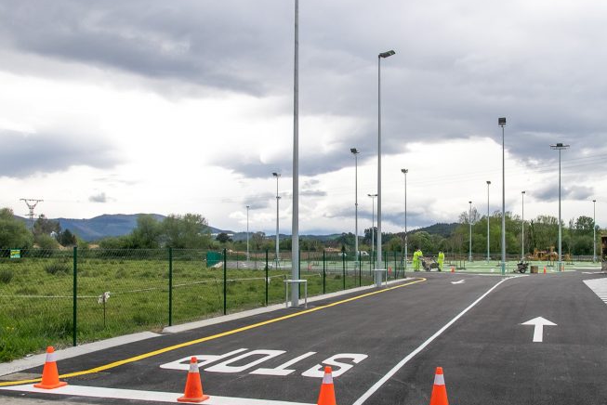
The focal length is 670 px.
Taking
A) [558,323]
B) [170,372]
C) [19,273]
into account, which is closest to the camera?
[170,372]

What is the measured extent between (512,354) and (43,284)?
2003 centimetres

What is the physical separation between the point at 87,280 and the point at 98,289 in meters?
7.96

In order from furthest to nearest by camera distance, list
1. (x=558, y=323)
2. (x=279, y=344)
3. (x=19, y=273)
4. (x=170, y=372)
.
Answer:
(x=19, y=273), (x=558, y=323), (x=279, y=344), (x=170, y=372)

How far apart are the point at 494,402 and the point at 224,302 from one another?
460 inches

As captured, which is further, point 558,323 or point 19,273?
point 19,273

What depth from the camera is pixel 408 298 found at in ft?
85.6

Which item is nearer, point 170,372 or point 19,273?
point 170,372

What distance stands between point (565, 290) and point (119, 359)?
2483 centimetres

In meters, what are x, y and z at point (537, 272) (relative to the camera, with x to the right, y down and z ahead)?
(21.48, 6.43, 59.66)

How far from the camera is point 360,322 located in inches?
695

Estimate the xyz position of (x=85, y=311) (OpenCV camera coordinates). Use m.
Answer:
(-6.13, 3.11, 19.56)

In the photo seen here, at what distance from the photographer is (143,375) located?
10801mm

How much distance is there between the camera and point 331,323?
57.4 ft

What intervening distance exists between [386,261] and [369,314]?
23.8 metres

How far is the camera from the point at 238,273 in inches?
1671

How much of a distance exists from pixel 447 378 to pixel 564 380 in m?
1.81

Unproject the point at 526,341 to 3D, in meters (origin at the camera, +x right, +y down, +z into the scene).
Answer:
(4.81, 3.00, 13.99)

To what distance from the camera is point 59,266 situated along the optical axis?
1191 inches

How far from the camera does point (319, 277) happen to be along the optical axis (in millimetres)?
37335

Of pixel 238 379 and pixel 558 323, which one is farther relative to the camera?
pixel 558 323

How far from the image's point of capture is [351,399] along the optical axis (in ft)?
29.3

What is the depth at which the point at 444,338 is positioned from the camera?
1456 centimetres
